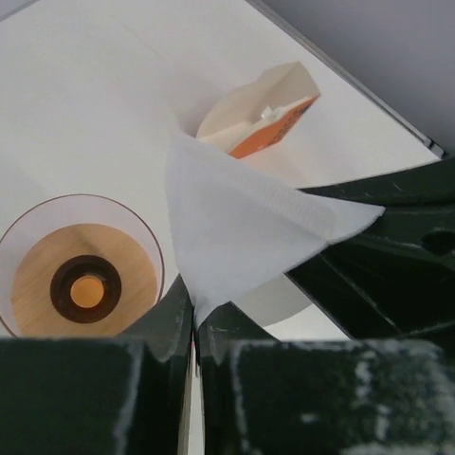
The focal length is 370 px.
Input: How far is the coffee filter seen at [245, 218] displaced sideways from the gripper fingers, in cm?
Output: right 1.8 centimeters
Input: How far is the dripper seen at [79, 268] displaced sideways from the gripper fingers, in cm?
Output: left 10.4 centimeters
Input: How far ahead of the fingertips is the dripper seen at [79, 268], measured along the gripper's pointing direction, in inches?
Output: 3.9 inches
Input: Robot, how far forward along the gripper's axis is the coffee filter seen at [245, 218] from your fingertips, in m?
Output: 0.008 meters
